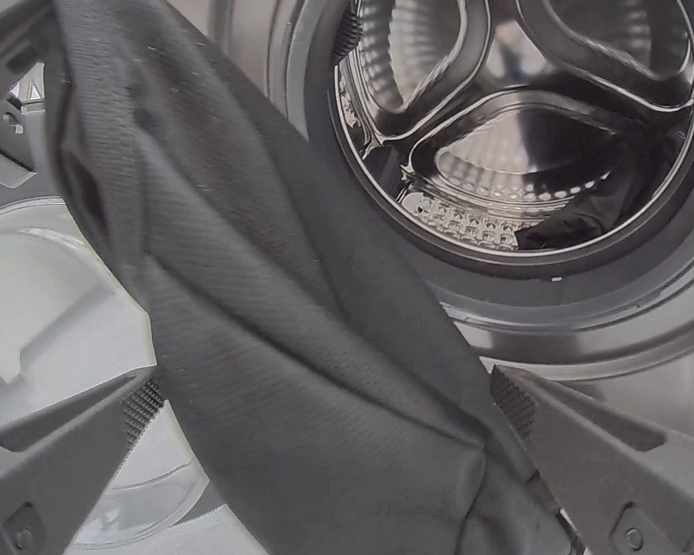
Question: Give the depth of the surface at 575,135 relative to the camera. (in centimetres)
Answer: 40.3cm.

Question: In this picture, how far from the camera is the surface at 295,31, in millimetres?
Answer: 189mm.

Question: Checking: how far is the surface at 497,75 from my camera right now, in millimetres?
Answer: 379mm.

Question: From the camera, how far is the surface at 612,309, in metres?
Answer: 0.230m.

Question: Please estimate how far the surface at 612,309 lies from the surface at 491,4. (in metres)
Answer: 0.359m.

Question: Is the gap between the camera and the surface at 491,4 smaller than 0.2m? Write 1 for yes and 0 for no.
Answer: 0

